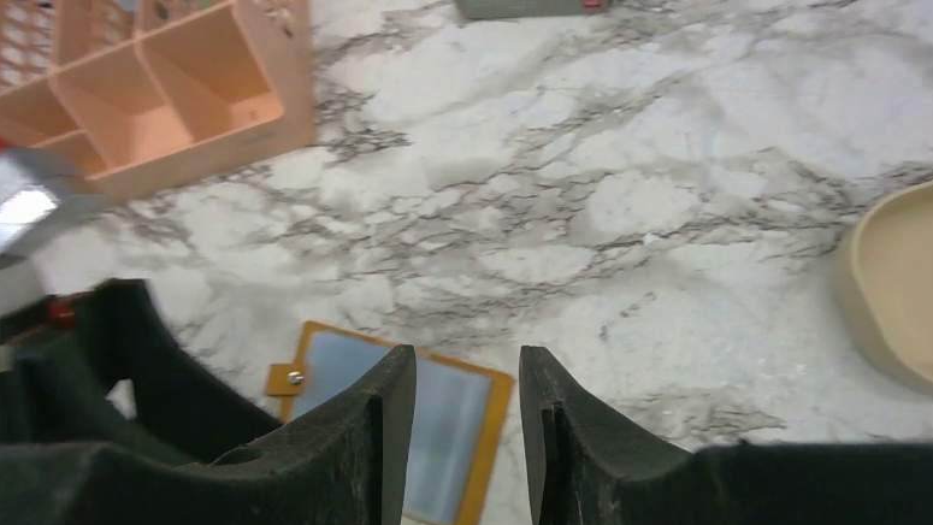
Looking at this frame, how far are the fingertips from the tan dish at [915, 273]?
Measured at the fingertips, my distance to the tan dish at [915, 273] is 27.1 cm.
